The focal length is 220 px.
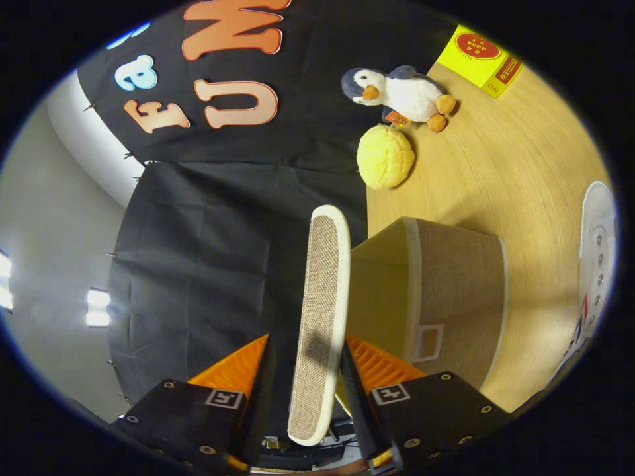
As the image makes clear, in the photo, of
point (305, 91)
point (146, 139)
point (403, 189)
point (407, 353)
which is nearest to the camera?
point (407, 353)

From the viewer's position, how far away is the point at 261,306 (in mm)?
910

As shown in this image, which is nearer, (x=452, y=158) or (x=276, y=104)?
(x=452, y=158)

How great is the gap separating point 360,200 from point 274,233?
44.1 cm

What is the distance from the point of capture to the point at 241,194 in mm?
1014

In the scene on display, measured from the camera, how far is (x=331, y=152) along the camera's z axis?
0.941 meters

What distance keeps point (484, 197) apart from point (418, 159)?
21.7cm

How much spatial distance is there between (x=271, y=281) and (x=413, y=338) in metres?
0.857

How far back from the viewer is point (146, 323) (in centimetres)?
78.0

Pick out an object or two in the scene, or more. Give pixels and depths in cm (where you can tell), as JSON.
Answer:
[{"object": "yellow carton", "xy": [480, 60]}, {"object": "plush penguin", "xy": [401, 92]}, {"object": "round yellow plush", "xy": [385, 157], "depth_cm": 42.0}, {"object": "white lace-up shoe", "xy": [598, 252]}, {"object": "woven beige storage box", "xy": [457, 290], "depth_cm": 17.0}, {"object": "wooden table", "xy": [524, 166]}]

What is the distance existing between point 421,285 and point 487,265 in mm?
115

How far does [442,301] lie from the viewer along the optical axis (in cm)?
16.3

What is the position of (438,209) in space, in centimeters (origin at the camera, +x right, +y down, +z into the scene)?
(22.8, -6.2, 36.0)

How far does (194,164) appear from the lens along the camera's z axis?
3.235 feet

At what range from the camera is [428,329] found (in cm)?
15.3

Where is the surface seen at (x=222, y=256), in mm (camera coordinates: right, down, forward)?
(-437, 94, 932)

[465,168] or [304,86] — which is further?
[304,86]

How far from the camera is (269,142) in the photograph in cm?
88.5
